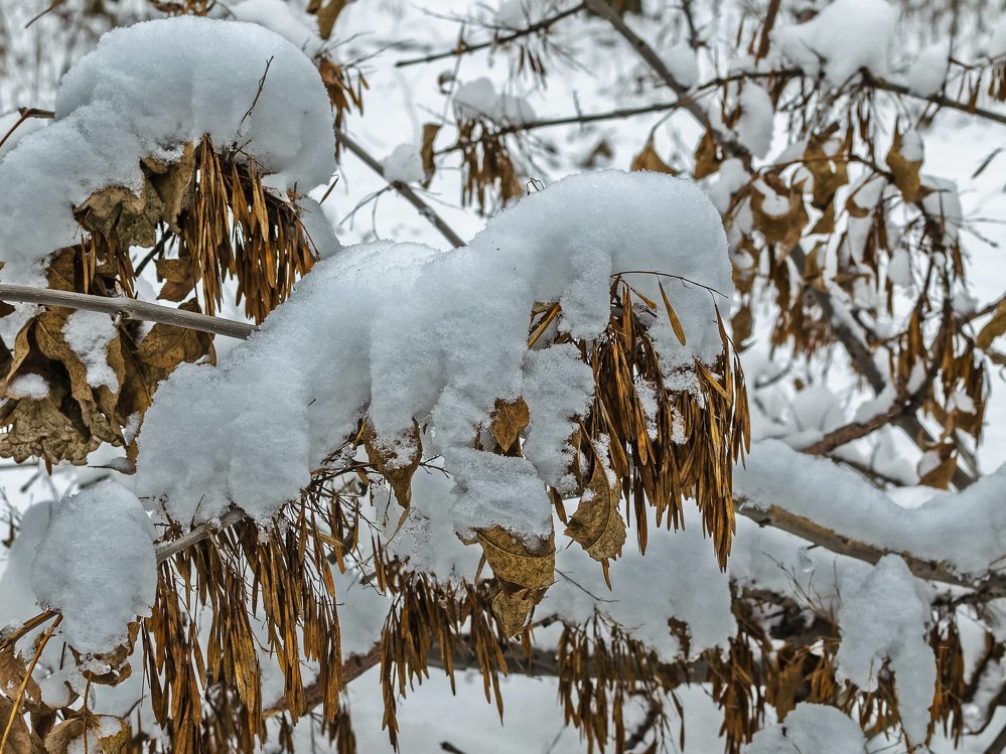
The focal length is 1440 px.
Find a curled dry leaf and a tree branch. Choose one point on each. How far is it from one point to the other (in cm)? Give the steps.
Curled dry leaf: pixel (516, 576), depth ≈ 79.6 cm
Tree branch: pixel (86, 305), depth ≈ 88.1 cm
Offset across the image ≈ 30.1 cm
Depth offset = 88.1 - 79.6 = 8.5 cm
Straight-line distance = √(offset across the image² + depth offset²) = √(30.1² + 8.5²) = 31.3 cm
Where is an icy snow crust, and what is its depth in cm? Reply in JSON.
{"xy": [436, 355], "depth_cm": 82.5}
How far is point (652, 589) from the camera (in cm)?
131.4
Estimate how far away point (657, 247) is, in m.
0.83
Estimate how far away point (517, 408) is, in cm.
79.7
